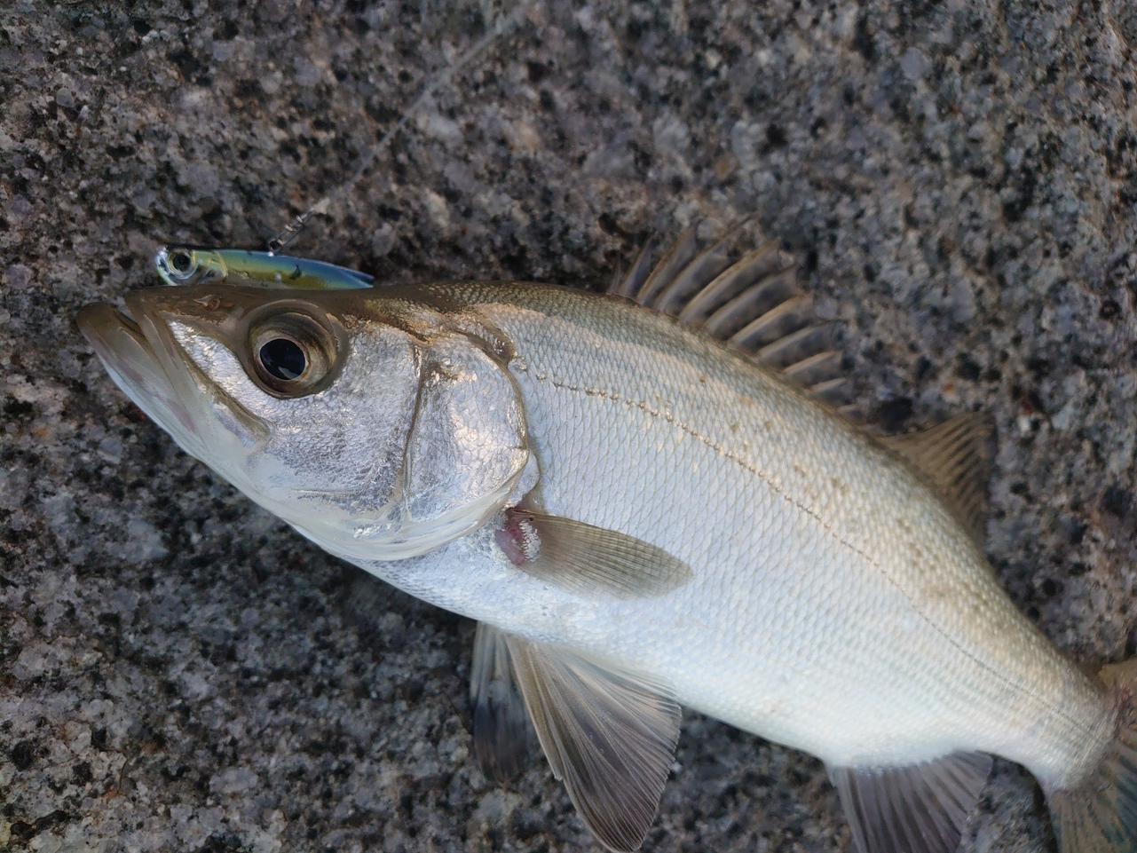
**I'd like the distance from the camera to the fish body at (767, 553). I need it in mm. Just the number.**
246

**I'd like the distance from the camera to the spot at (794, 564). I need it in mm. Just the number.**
248

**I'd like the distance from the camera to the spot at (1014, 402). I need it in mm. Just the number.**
307

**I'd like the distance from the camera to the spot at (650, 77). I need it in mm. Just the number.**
291

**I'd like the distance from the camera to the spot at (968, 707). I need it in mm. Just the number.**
266

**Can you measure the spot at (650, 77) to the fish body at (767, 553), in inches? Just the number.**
6.8

